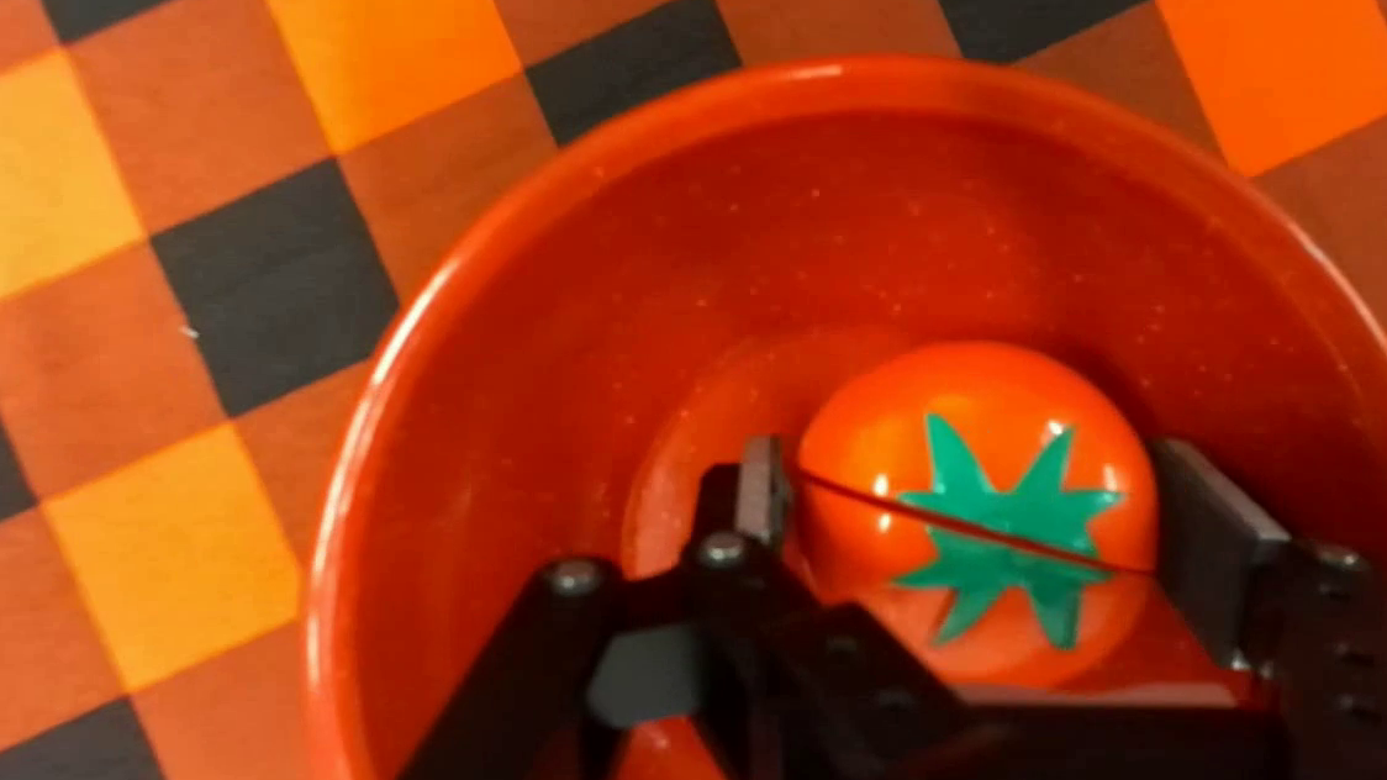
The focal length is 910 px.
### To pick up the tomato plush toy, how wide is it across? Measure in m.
around 0.054m

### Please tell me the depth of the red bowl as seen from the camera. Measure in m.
around 0.149m

